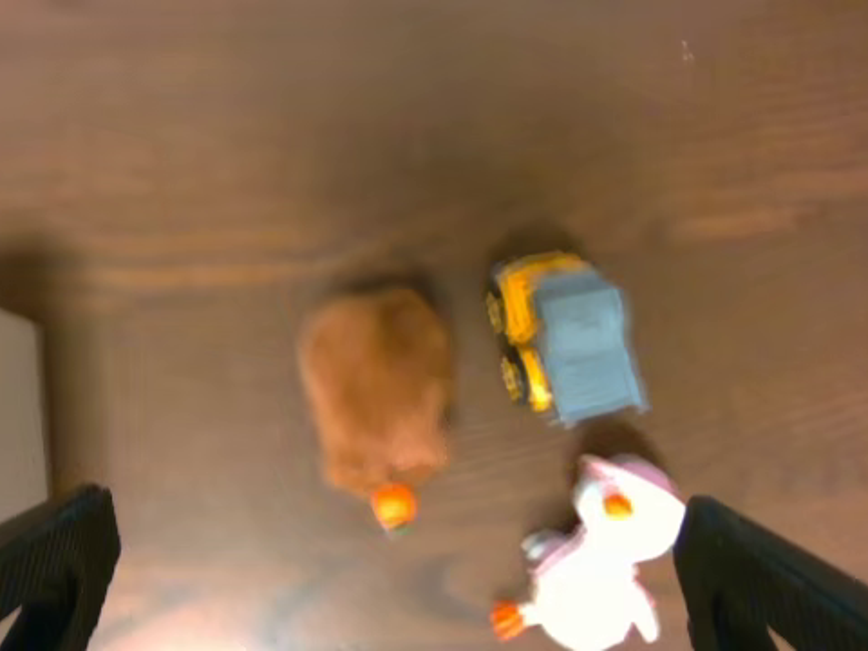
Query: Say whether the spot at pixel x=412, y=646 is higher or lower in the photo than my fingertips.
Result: Lower
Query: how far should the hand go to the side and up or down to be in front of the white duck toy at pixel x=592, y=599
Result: 0.110 m to the right, 0.195 m down
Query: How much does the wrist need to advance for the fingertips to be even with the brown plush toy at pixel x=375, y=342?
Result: 0.191 m
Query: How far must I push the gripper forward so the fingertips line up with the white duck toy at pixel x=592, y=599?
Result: 0.153 m
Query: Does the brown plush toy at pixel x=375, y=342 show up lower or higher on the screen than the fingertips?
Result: Higher
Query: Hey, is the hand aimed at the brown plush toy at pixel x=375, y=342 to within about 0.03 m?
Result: No
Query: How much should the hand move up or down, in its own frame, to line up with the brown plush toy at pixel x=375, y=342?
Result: 0.060 m down
